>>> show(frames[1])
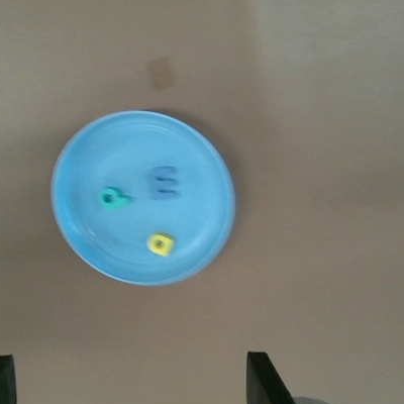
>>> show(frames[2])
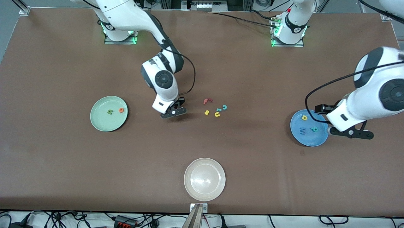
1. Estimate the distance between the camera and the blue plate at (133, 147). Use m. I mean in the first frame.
0.424 m
